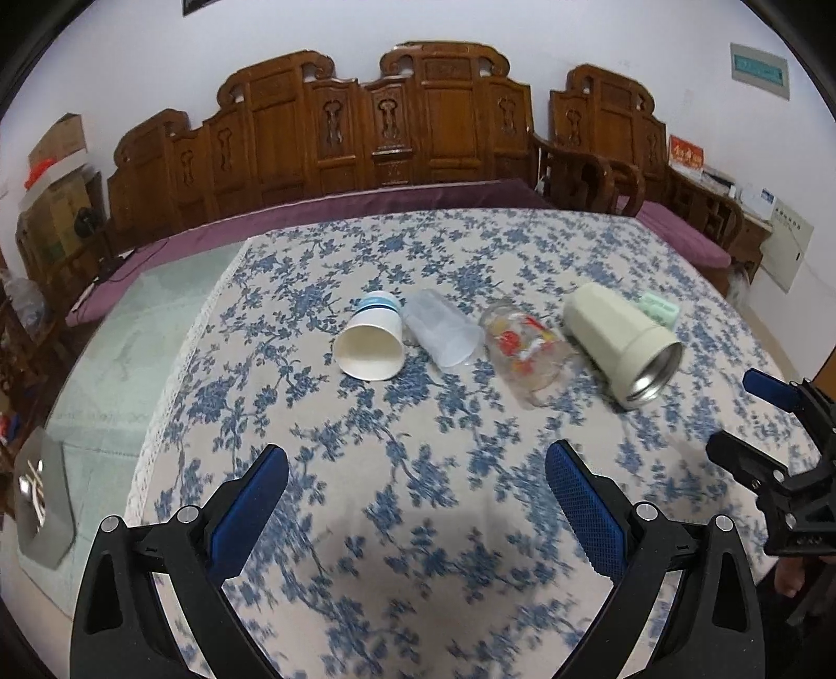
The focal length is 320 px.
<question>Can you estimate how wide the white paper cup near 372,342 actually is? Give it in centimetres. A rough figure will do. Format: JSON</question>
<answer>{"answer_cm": 6}</answer>
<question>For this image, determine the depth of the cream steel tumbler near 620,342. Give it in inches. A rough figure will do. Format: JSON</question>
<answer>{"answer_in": 10}</answer>
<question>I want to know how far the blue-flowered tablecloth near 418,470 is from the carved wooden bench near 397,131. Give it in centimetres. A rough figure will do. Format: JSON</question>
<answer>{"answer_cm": 125}</answer>
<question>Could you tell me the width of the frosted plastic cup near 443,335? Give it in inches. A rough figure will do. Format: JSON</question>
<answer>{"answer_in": 2}</answer>
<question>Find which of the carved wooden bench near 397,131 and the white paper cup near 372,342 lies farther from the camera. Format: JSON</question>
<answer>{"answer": "carved wooden bench"}</answer>
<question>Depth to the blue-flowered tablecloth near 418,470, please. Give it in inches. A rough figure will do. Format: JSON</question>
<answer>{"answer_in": 10}</answer>
